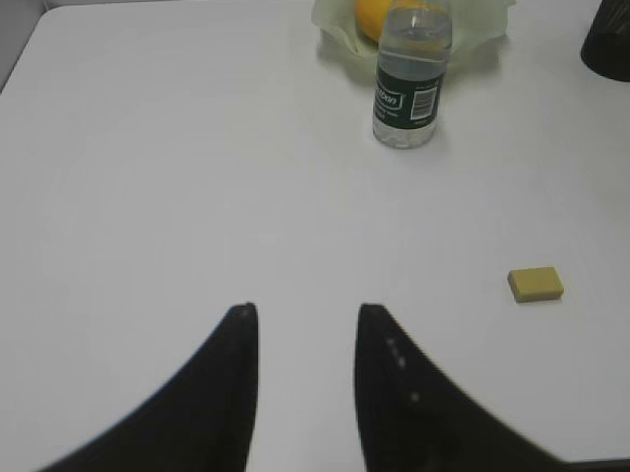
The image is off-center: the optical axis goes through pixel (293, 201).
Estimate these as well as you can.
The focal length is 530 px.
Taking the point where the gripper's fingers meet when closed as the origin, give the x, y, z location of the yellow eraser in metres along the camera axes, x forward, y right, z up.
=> (0.265, 0.169, -0.025)
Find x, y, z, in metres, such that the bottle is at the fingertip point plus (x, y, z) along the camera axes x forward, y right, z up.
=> (0.300, 0.093, 0.161)
